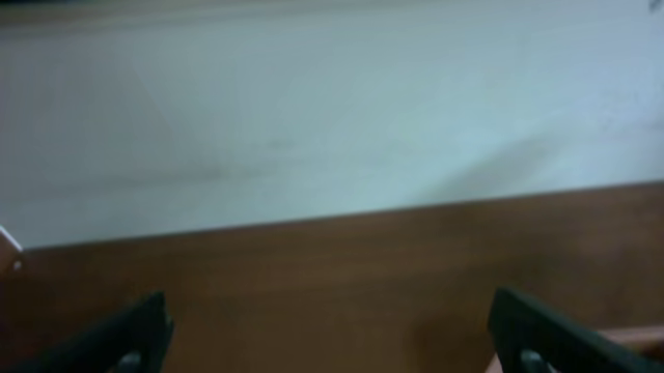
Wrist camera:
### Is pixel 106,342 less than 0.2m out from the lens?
yes

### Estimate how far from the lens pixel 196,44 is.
The camera is 0.430m from pixel 196,44.

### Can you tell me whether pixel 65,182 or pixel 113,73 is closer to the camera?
The nearer one is pixel 113,73.

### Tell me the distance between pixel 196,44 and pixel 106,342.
About 0.440m apart.

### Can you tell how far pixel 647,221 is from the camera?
0.579m.

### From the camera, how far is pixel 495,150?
Approximately 0.581m.

